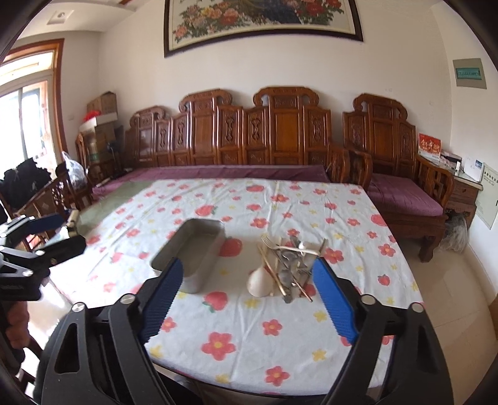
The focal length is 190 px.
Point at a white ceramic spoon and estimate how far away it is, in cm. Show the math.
Position in the image: (258, 282)
Edge pixels: (248, 292), (271, 276)
Span in the image = √((271 − 248)² + (292 − 276)²) = 28 px
Physical span ≈ 5.6 cm
Distance from the camera = focal length × physical span / span in the image = 190 × 5.6 / 28 = 38.0 cm
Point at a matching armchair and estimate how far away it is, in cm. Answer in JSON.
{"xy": [392, 162], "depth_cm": 118.2}
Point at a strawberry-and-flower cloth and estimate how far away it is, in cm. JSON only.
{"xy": [249, 342], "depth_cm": 26.7}
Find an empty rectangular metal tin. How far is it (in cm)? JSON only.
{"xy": [199, 277], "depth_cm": 36.4}
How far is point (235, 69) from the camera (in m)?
1.292
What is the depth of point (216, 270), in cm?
42.4
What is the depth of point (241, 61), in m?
1.243
